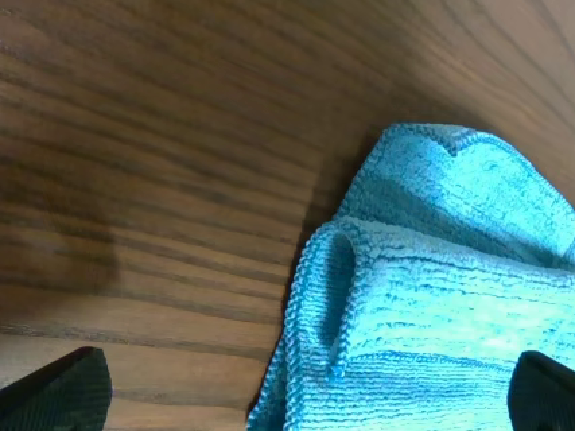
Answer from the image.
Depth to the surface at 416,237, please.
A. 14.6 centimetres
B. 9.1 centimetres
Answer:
A
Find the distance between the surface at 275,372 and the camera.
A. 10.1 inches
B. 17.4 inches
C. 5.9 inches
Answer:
C
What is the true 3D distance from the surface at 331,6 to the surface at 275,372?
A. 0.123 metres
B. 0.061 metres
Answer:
A
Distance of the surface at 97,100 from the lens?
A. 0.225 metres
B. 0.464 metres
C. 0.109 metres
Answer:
C
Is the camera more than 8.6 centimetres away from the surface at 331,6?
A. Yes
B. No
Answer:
A
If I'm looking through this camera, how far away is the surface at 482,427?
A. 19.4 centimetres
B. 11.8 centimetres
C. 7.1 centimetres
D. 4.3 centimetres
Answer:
A
